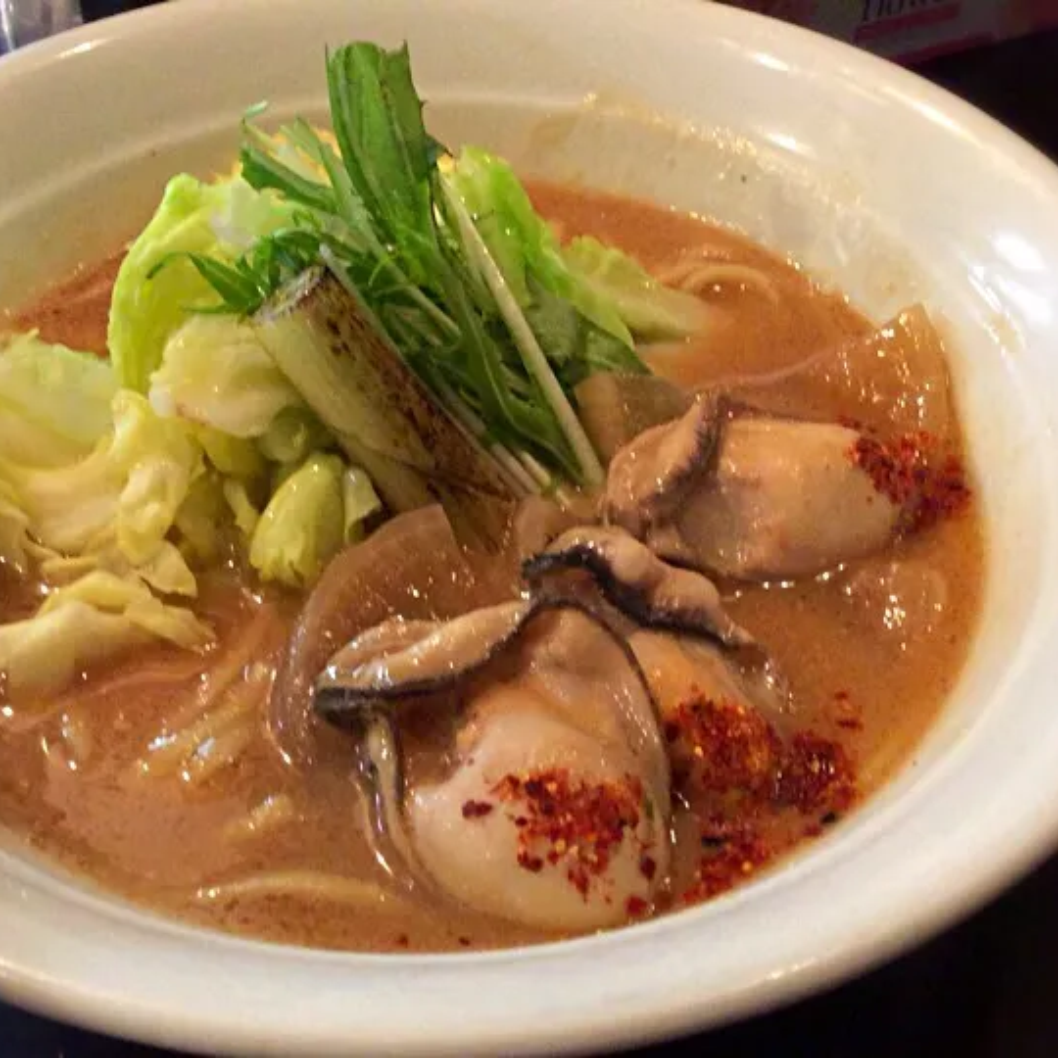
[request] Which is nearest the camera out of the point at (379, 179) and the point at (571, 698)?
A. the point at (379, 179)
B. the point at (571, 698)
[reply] B
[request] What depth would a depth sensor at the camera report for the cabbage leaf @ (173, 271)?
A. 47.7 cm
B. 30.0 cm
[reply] B
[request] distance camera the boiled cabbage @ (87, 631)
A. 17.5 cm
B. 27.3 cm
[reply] B
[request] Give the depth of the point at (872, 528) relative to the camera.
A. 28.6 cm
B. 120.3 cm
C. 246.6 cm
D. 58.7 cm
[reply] A
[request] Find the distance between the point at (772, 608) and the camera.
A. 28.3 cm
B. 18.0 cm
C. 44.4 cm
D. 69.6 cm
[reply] A
